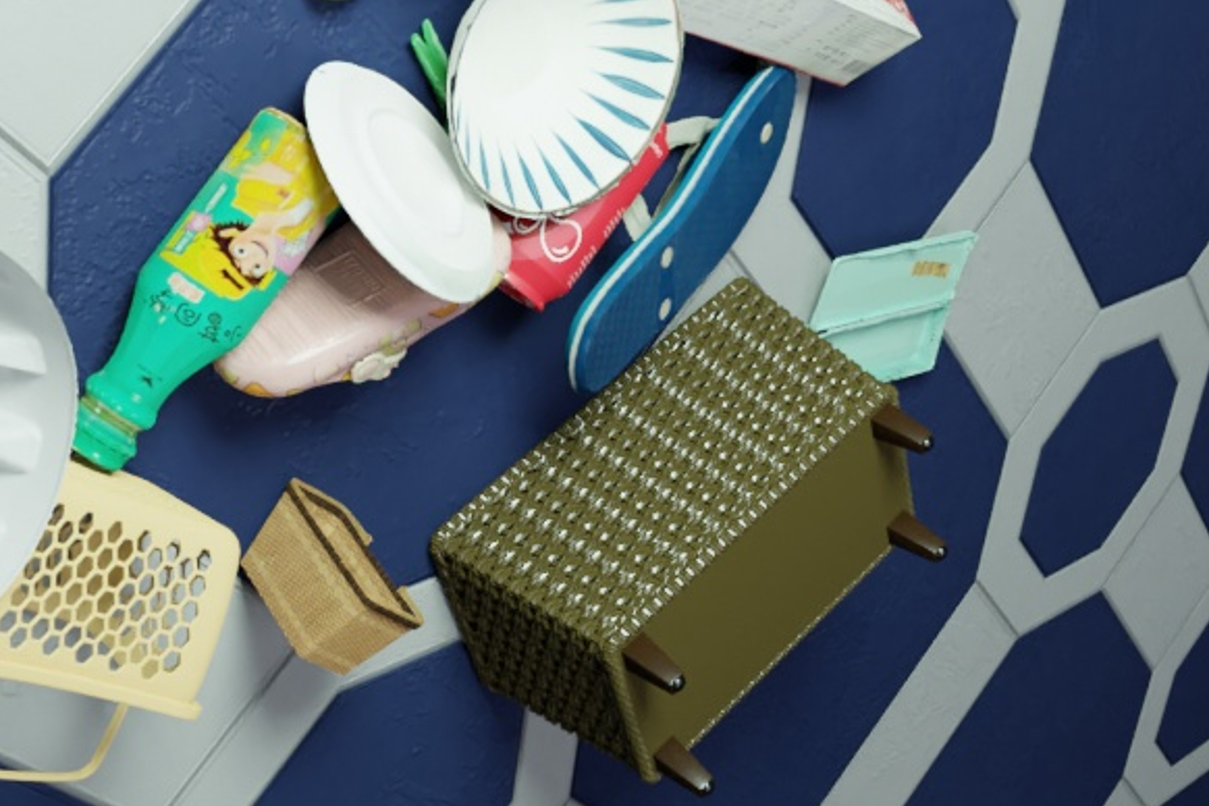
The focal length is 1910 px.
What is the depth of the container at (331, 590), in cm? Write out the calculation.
Opposite edges: (290, 480), (398, 640)
Real span ~ 11.8 cm
Apparent span = sqrt((398 - 290)**2 + (640 - 480)**2) = 193 px
Depth = focal length * real span / apparent span = 1910 * 11.8 / 193 = 116.8 cm
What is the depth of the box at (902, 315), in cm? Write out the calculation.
Opposite edges: (930, 237), (884, 383)
Real span ~ 12.6 cm
Apparent span = sqrt((930 - 884)**2 + (383 - 237)**2) = 153 px
Depth = focal length * real span / apparent span = 1910 * 12.6 / 153 = 157.3 cm
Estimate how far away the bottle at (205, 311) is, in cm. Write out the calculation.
Opposite edges: (310, 142), (75, 455)
Real span ~ 21.3 cm
Apparent span = sqrt((310 - 75)**2 + (455 - 142)**2) = 391 px
Depth = focal length * real span / apparent span = 1910 * 21.3 / 391 = 104.0 cm
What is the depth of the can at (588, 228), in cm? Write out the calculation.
Opposite edges: (665, 124), (507, 295)
Real span ~ 14.8 cm
Apparent span = sqrt((665 - 507)**2 + (295 - 124)**2) = 233 px
Depth = focal length * real span / apparent span = 1910 * 14.8 / 233 = 121.3 cm
